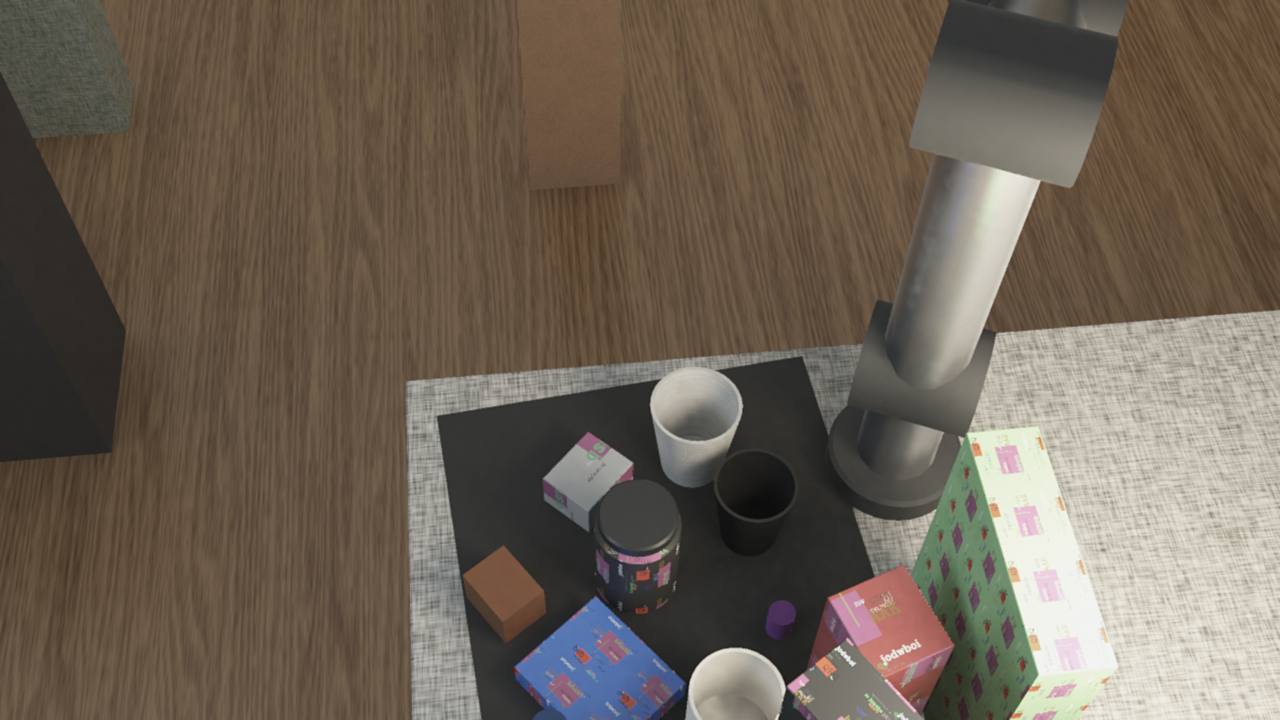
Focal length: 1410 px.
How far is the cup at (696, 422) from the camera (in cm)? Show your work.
Physical size ≈ 11.6 cm
Endpoints: (696, 367), (696, 486)
Apparent size = 486 - 367 = 119 px
Depth = focal length * physical size / apparent size = 1410 * 11.6 / 119 = 137.4 cm
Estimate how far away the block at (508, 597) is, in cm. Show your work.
Physical size ≈ 7.1 cm
Endpoints: (479, 563), (530, 624)
Apparent size = sqrt((530 - 479)^2 + (624 - 563)^2) = 80 px
Depth = focal length * physical size / apparent size = 1410 * 7.1 / 80 = 125.1 cm
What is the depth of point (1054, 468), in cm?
138.9
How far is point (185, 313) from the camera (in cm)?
251.4
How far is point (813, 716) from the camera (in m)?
0.92
